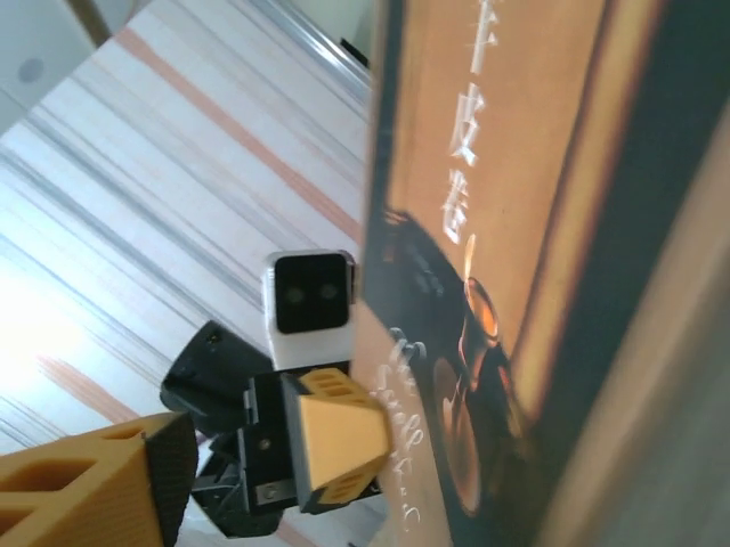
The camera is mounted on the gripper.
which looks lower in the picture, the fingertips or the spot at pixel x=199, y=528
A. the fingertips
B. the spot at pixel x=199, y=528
B
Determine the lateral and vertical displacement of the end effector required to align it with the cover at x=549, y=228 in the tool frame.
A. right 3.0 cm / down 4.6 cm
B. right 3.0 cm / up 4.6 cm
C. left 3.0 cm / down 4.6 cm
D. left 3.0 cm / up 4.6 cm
B
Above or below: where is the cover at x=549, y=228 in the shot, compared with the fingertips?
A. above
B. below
A
